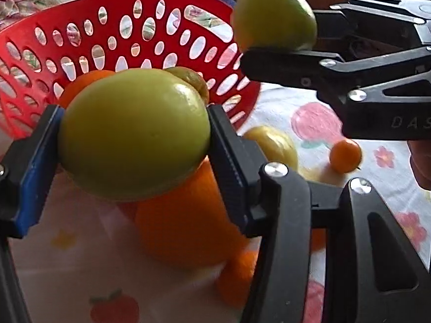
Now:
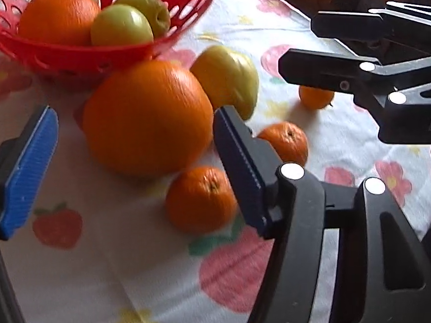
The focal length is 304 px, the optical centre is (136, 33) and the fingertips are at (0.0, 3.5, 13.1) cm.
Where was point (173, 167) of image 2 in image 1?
[226, 257]
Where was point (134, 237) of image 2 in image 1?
[188, 316]
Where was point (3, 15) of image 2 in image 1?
[29, 93]
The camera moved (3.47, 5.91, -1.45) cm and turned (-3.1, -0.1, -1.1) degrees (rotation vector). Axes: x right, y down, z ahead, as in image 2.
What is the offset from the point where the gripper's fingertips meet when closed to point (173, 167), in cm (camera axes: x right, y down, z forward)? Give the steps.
Same point in image 1: (226, 257)
Lens distortion: too large to triangulate
Depth by eye ≈ 17.7 cm
Right of the camera ≈ 2.3 cm
Down from the camera ≈ 8.4 cm
From the fingertips = (right, down, depth) − fingertips = (2.3, 8.4, 17.7) − (0.0, 3.5, 13.1) = (2.3, 4.9, 4.6) cm
Between the fingers? no
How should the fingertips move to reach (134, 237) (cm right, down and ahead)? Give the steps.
Same point in image 1: (188, 316)
Lens distortion: too large to triangulate
Depth by eye ≈ 16.7 cm
Right of the camera ≈ -0.1 cm
Down from the camera ≈ 13.4 cm
From the fingertips = (right, down, depth) − fingertips = (-0.1, 13.4, 16.7) − (0.0, 3.5, 13.1) = (-0.1, 9.9, 3.6) cm
Between the fingers? no
